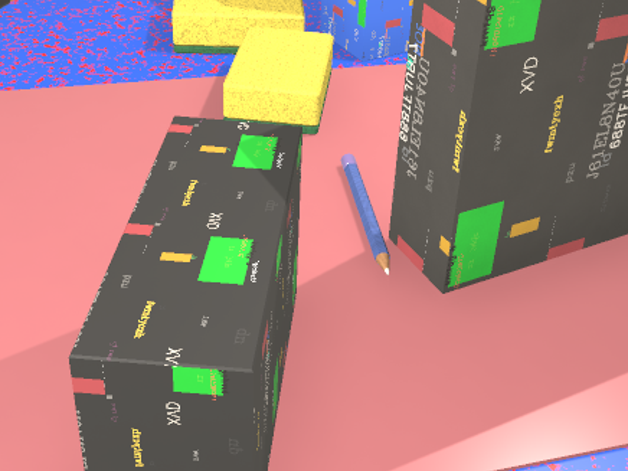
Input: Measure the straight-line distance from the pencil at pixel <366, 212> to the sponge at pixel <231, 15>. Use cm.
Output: 25.4
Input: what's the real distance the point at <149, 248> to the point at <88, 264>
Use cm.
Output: 17.3
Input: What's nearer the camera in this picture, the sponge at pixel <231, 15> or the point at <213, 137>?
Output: point at <213, 137>
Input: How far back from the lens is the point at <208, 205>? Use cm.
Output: 40.1
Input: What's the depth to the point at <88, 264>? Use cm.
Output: 53.6
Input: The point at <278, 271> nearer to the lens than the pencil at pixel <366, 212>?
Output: yes
